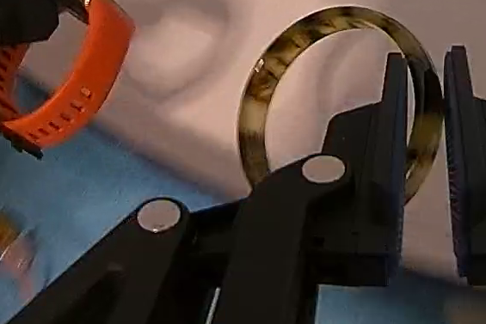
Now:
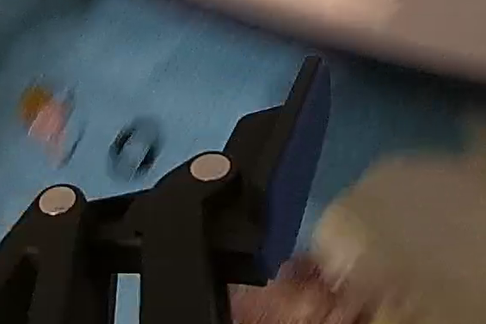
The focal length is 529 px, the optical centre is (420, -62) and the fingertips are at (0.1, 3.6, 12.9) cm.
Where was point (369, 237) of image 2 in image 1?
out of view
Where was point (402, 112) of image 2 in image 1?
[384, 306]
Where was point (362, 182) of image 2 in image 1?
out of view
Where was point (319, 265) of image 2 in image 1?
out of view
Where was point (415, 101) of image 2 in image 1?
[398, 296]
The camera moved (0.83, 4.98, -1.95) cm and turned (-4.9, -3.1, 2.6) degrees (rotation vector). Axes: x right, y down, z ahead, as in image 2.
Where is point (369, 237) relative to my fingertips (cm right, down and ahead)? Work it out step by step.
In image 1: out of view, so can't triangulate
Estimated depth ≈ 14.6 cm
Right of the camera ≈ -1.6 cm
Down from the camera ≈ 9.4 cm
From the fingertips = (right, down, depth) - fingertips = (-1.6, 9.4, 14.6) - (0.1, 3.6, 12.9) = (-1.7, 5.8, 1.7) cm
Between the fingers? no
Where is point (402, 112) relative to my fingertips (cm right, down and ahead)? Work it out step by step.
In image 1: (384, 306)
Lens distortion: too large to triangulate
Estimated depth ≈ 17.7 cm
Right of the camera ≈ -0.6 cm
Down from the camera ≈ 6.1 cm
From the fingertips = (right, down, depth) - fingertips = (-0.6, 6.1, 17.7) - (0.1, 3.6, 12.9) = (-0.7, 2.5, 4.8) cm
Between the fingers? no
